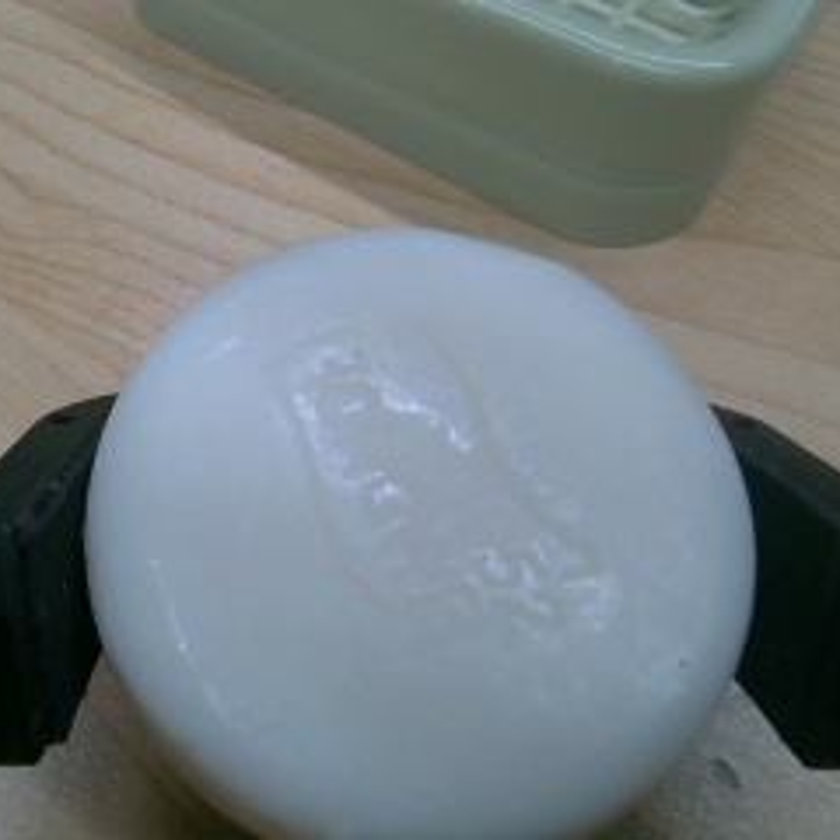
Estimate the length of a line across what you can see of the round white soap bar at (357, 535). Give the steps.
Real size ≈ 6.1 cm
Endpoints: (89, 535), (750, 535)
Apparent size = 750 − 89 = 661 px
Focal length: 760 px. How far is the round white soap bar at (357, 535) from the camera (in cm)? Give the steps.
Depth = focal length × real size ÷ apparent size = 760 × 6.1 ÷ 661 = 7.0 cm
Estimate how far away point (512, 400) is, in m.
0.071
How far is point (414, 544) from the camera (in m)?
0.065
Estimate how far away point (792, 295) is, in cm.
12.4
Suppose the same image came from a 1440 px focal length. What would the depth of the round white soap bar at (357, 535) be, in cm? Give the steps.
Depth = focal length × real size ÷ apparent size = 1440 × 6.1 ÷ 661 = 13.3 cm
